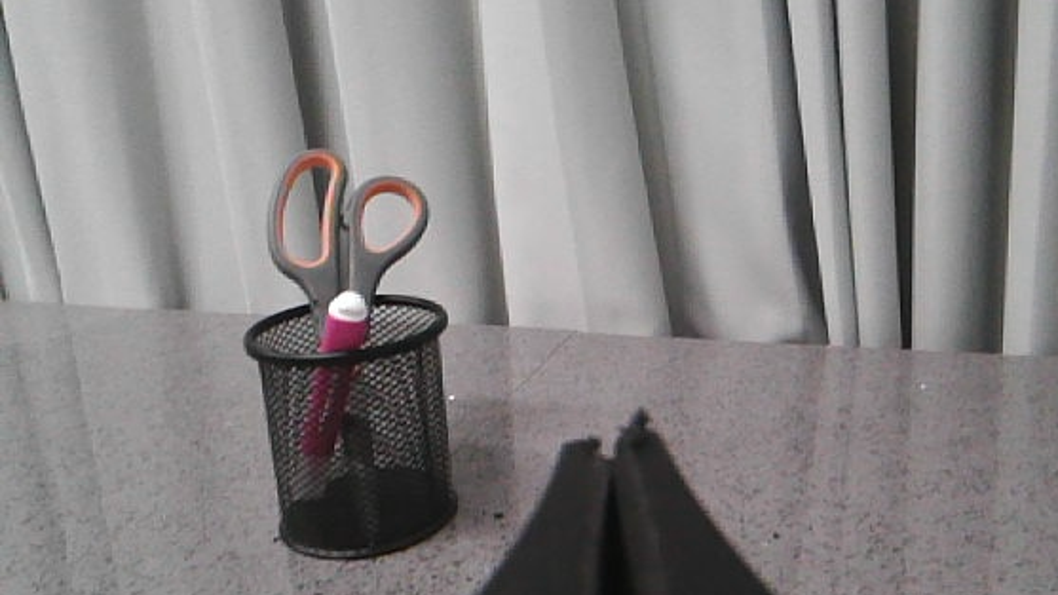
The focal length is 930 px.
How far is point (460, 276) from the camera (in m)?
0.748
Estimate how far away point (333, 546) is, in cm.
42.2
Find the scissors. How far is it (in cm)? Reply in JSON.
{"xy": [348, 263], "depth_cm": 46.8}
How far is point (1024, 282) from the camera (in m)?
0.630
